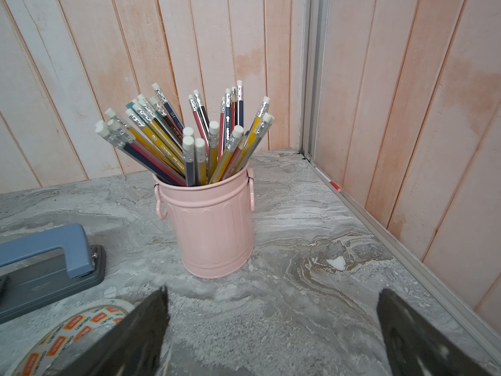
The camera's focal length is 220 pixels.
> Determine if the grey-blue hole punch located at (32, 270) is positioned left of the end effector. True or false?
true
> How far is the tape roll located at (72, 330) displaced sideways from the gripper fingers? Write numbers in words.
left by one hundred eighty-five millimetres
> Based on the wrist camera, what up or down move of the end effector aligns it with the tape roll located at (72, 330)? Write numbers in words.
down by one hundred seventeen millimetres
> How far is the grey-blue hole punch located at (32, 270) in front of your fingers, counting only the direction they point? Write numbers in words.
one hundred nine millimetres
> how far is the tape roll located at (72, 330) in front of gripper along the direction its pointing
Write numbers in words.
fifty-five millimetres
